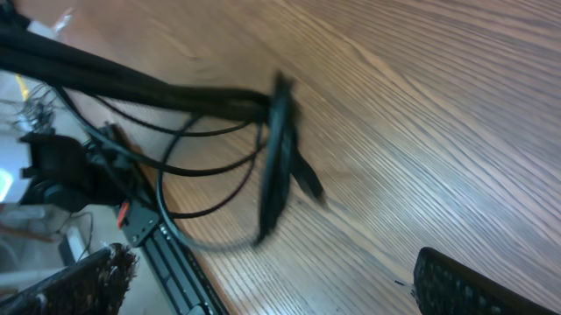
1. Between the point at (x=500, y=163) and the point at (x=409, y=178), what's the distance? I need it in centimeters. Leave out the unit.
8.4
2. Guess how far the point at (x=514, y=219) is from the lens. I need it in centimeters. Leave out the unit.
26.7
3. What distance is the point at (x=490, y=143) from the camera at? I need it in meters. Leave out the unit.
0.288
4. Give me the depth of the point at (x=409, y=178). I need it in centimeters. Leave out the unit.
31.2
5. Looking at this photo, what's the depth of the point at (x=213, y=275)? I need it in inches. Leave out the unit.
15.3
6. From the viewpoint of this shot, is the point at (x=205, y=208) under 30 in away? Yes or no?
yes
